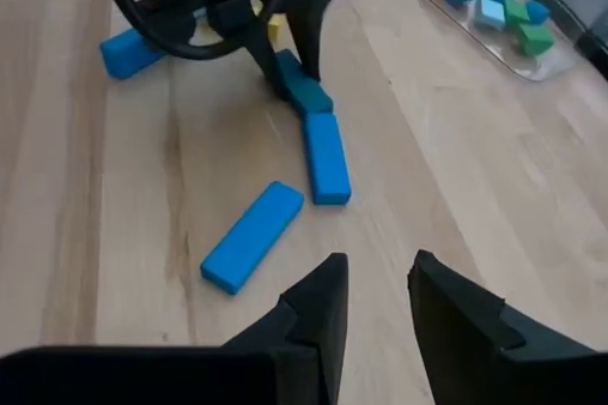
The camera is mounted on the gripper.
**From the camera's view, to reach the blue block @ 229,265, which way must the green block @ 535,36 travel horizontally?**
left

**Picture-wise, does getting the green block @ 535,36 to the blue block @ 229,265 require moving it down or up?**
down

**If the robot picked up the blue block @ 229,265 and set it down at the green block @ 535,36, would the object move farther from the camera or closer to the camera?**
farther

